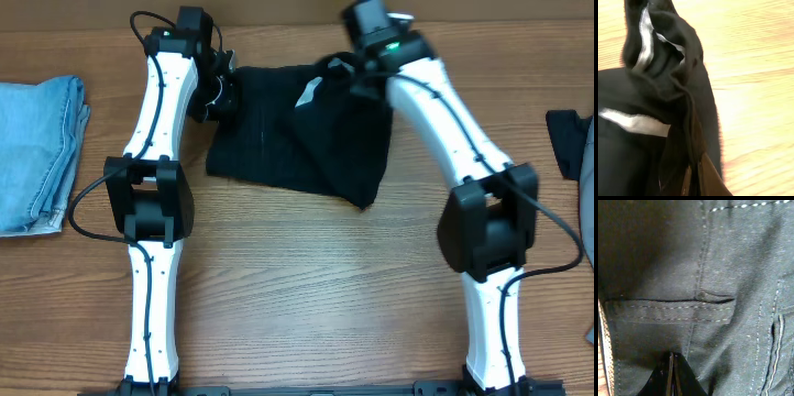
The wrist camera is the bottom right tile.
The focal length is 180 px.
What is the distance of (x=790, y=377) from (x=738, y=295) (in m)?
0.109

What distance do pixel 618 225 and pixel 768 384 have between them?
6.68 inches

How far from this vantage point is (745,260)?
0.116m

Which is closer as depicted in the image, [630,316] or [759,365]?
[630,316]

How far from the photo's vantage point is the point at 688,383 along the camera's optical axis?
61 mm

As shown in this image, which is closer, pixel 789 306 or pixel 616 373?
pixel 616 373

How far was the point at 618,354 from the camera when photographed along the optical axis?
10.2 centimetres

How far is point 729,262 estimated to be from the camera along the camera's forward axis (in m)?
0.113

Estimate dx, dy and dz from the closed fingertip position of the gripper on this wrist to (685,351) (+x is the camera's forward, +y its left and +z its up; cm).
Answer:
(2.7, -0.5, -0.3)

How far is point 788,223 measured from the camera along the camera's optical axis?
0.118m

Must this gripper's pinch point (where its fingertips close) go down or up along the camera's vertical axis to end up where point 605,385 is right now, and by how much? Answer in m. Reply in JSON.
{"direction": "down", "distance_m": 0.021}

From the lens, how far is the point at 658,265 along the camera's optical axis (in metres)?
0.098

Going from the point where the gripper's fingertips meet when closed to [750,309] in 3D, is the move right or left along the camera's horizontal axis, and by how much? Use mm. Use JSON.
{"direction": "right", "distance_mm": 50}

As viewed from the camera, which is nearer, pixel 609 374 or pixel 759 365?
pixel 609 374

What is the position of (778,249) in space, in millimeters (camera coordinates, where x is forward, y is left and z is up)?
(120, -52, 31)

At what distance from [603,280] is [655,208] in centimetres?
4.7

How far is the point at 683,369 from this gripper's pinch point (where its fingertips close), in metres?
0.024

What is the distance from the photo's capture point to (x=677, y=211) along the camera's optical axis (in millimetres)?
92

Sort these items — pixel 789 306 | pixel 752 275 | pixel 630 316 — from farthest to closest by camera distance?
1. pixel 789 306
2. pixel 752 275
3. pixel 630 316

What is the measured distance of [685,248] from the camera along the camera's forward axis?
10.0cm

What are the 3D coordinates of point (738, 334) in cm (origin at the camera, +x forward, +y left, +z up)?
(13.3, -3.0, -2.7)

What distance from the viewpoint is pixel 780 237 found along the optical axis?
0.119m

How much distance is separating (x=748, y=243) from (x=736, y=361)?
0.284 feet

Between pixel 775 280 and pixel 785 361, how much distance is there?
0.079 m

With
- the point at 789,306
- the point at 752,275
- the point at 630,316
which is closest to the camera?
the point at 630,316

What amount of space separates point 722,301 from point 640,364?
66 mm

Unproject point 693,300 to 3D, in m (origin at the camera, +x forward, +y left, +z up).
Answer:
(0.111, 0.002, -0.002)
